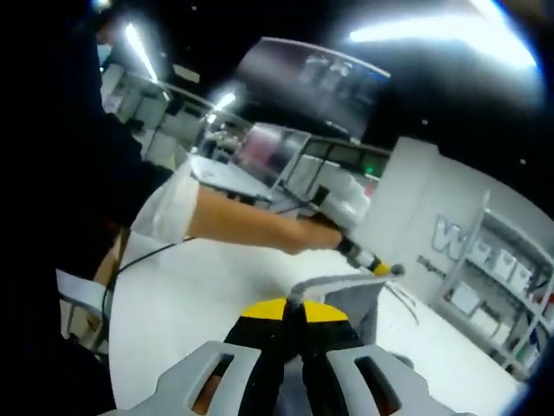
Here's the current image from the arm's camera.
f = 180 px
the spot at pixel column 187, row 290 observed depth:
23 centimetres
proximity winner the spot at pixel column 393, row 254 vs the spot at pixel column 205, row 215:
the spot at pixel column 205, row 215
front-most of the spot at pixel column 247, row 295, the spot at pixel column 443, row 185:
the spot at pixel column 247, row 295
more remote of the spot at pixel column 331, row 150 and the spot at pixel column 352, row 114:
the spot at pixel column 331, row 150
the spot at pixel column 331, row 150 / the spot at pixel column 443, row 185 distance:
300 centimetres
